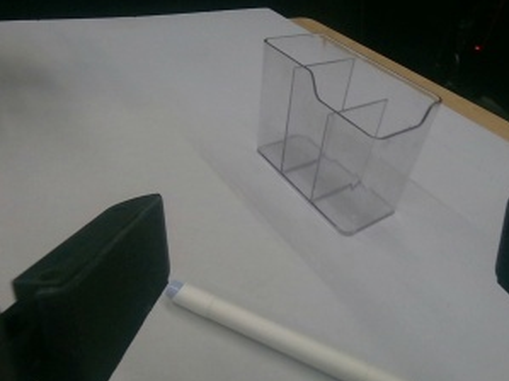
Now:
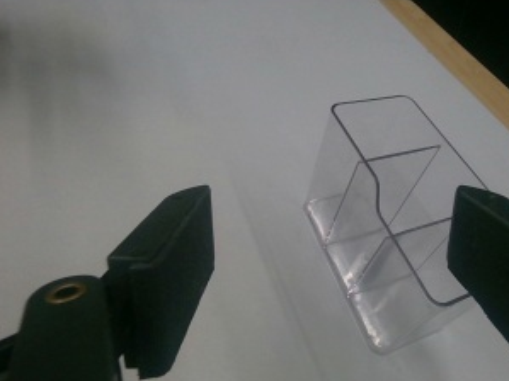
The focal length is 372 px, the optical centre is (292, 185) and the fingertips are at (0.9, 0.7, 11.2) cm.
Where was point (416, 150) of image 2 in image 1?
[339, 60]
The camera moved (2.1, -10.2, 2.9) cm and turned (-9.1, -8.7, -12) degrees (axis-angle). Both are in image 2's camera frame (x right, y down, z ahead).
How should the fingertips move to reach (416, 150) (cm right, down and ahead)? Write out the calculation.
Same point in image 1: (339, 60)
Lens distortion: small
Without the rotation = (339, 60) rotated by (9.1, 8.7, 12) degrees = (438, 4)
Disparity in y = 4 - 150 = -146 px
Pixels from centre = 4 - 185 = -181 px
Depth = (focal length · move down - pixels from centre · move ahead) / disparity = (372 · (-10.2) - (-181) · 2.9) / (-146) = (-3794.4 - (-524.9)) / (-146) = -3269.5 / (-146) = 22.4 cm
Right of the camera = (x - centre x) · depth / focal length = (416 - 292) · 22.4 / 372 = 7.5 cm
Down from the camera = (y - centre y) · depth / focal length = (150 - 185) · 22.4 / 372 = -2.1 cm
From the fingertips = (right, down, depth) - fingertips = (7.5, -2.1, 22.4) - (0.9, 0.7, 11.2) = (6.6, -2.8, 11.2) cm
Between the fingers? no
